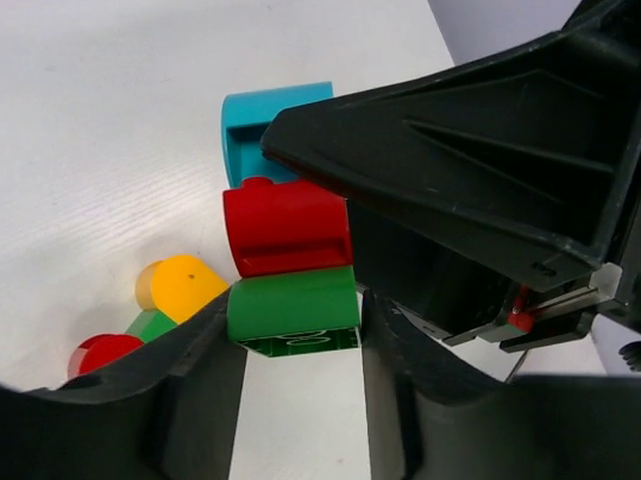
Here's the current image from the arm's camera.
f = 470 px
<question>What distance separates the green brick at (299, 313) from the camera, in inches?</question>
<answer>Looks like 4.3in.</answer>
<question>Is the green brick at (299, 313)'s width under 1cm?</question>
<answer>no</answer>
